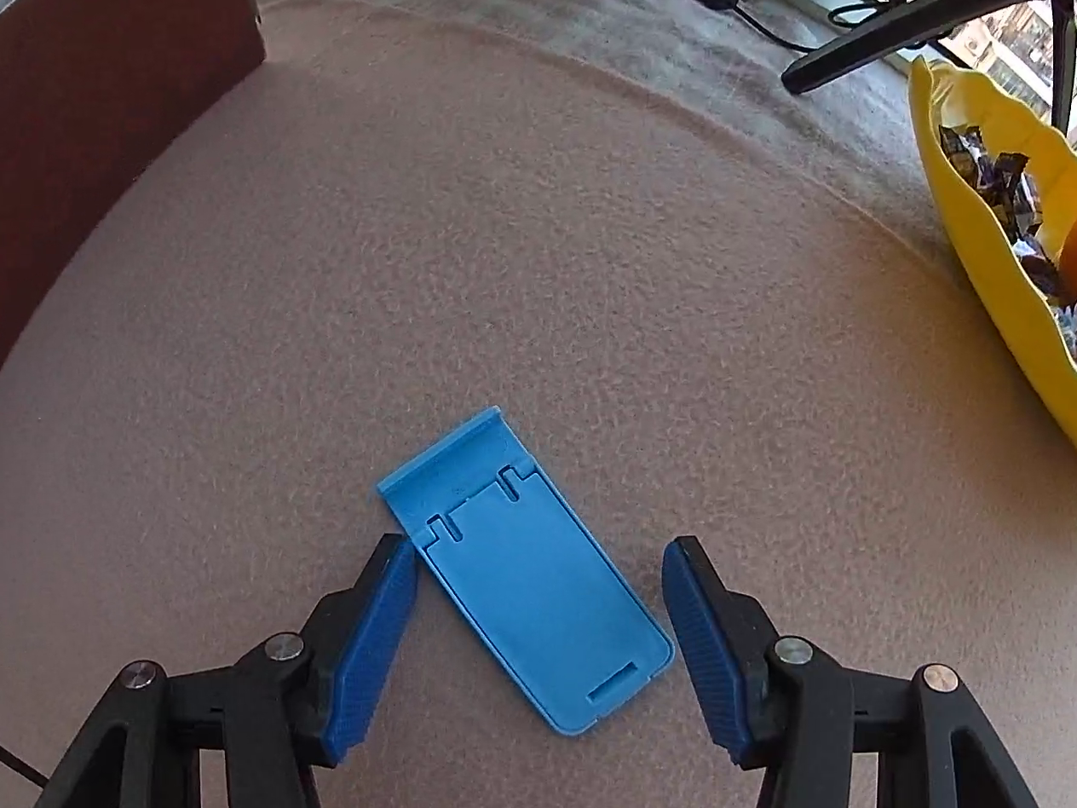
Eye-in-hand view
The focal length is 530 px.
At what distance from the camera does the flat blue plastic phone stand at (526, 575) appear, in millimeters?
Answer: 119 mm
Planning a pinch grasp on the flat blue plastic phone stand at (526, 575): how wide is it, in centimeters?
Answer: 3.7 cm
